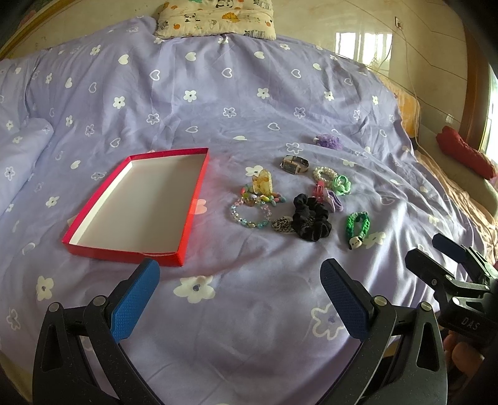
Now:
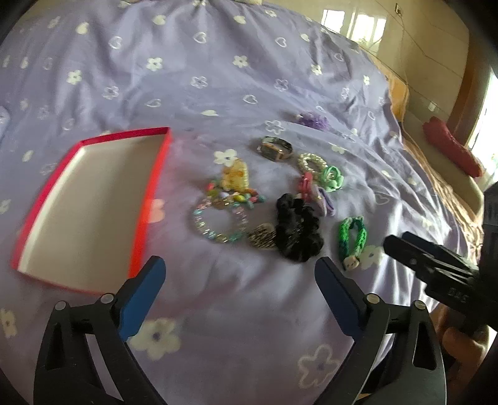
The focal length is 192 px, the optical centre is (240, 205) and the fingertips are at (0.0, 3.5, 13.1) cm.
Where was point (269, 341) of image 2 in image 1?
[287, 293]
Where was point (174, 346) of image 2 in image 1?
[210, 295]
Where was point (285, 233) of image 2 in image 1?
[300, 218]
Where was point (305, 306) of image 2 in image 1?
[317, 270]
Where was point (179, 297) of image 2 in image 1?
[218, 261]
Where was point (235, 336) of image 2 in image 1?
[260, 288]
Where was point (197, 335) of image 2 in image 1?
[230, 287]
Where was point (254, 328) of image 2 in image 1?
[275, 283]
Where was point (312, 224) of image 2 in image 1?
[322, 215]
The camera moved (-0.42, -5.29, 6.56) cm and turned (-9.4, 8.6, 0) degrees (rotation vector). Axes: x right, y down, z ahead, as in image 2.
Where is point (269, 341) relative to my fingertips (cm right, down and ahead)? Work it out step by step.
In image 1: (287, 293)
Lens distortion: too large to triangulate
Depth: about 12.7 cm
Right of the camera: about 2.3 cm
Down from the camera: about 11.2 cm
Offset = (right, down, depth) - fingertips = (2.3, 11.2, 12.7) - (0.0, 3.5, 13.1) = (2.3, 7.7, -0.4) cm
If I closed now, would that point be between the fingertips? no
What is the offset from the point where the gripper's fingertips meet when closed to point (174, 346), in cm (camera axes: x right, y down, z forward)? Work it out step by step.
In image 1: (210, 295)
Lens distortion: too large to triangulate
Depth: about 11.6 cm
Right of the camera: about -5.3 cm
Down from the camera: about 11.3 cm
Offset = (right, down, depth) - fingertips = (-5.3, 11.3, 11.6) - (0.0, 3.5, 13.1) = (-5.3, 7.8, -1.5) cm
If I closed now, would that point be between the fingertips? no
